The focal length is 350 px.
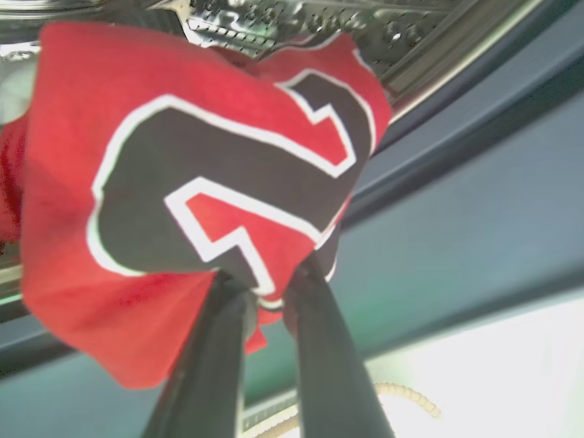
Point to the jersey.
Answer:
(190,178)

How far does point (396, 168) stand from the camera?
0.173 metres

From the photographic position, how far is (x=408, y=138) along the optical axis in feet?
0.558

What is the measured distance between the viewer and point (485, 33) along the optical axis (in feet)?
0.483

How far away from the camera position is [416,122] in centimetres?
16.8

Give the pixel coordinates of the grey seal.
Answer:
[535,178]

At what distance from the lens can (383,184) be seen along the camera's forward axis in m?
0.176
